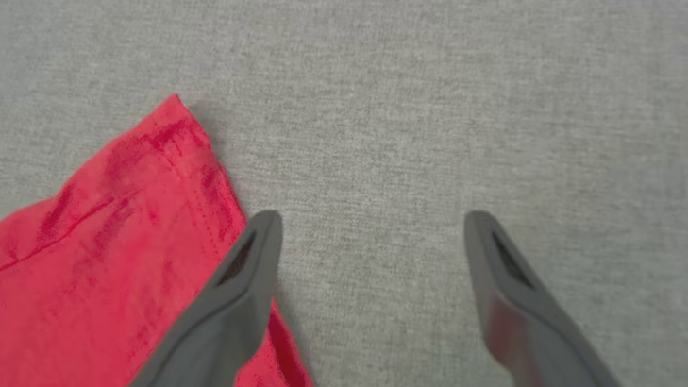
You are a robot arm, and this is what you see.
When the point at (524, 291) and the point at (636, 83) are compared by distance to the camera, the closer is the point at (524, 291).
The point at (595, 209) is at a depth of fifteen centimetres.
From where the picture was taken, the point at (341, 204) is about sixteen centimetres away.
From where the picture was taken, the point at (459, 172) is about sixteen centimetres away.
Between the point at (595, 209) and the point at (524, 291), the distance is eight centimetres.
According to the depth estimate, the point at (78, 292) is seventeen centimetres from the camera.
